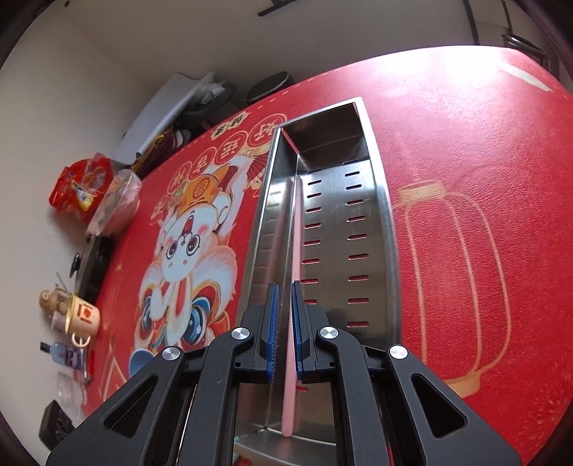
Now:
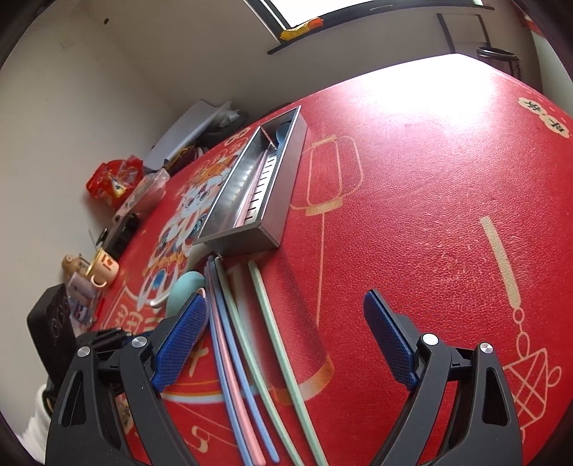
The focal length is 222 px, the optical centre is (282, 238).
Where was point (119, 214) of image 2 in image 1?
[90, 232]
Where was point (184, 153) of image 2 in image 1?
[160, 142]
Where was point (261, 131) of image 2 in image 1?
[284, 137]
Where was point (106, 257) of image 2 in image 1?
[82, 307]
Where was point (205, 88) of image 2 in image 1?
[182, 60]
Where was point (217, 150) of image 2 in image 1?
[201, 146]
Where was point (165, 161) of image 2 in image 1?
[138, 155]
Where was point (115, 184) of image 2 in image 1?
[80, 194]
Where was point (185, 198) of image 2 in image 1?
[164, 232]
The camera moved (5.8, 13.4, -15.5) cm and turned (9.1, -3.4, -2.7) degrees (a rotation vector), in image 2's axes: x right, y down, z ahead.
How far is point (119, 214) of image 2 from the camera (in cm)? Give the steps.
In image 1: (90, 232)
Lens distortion: too large to triangulate
Estimated depth: about 72.0 cm
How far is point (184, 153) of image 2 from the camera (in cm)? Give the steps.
In image 1: (160, 142)
Lens distortion: too large to triangulate
Estimated depth: about 92.1 cm
